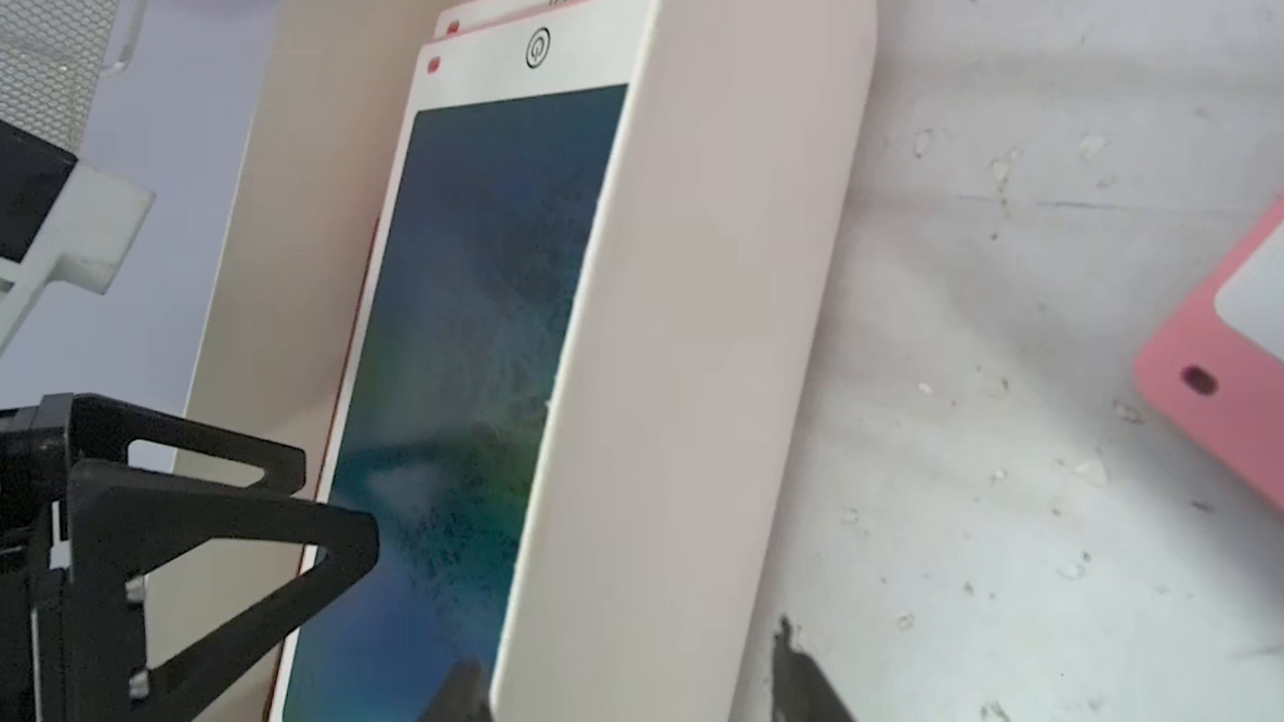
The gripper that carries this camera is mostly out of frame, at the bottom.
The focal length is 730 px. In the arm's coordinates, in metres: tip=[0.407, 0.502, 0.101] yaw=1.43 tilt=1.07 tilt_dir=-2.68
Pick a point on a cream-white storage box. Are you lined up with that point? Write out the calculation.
Cream-white storage box: pixel (676, 344)
Where the gripper would land if it went straight down: (908, 655)
Offset right in the image ~ -0.006 m
Offset up in the image ~ 0.050 m
Image right, in the arm's axes = (cos(yaw), sin(yaw)) = (cos(1.43), sin(1.43)) = (0.140, 0.990)
Image up, in the arm's axes = (-sin(yaw), cos(yaw)) = (-0.990, 0.140)
Move = offset right * image right + offset up * image up = -0.006 * (0.140, 0.990) + 0.050 * (-0.990, 0.140) = (-0.050, 0.001) m
New position = tip + move = (0.407, 0.502) + (-0.050, 0.001) = (0.357, 0.503) m
Length of the move = sqrt((-0.050)**2 + 0.001**2) = 0.050 m
Lined up (within 0.02 m)? 0.050 >= 0.02, so no
